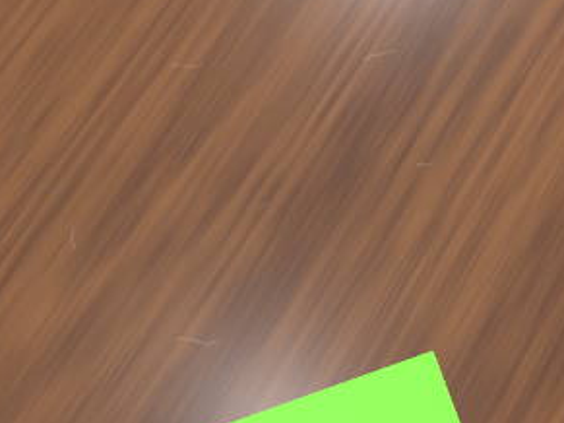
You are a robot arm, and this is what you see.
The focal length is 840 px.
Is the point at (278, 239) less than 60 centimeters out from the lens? yep
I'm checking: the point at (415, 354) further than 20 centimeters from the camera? yep
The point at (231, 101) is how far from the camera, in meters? around 0.350 meters
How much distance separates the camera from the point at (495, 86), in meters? around 0.354 meters
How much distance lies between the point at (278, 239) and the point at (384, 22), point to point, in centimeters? around 10.6 centimeters
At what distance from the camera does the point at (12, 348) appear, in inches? around 12.7 inches
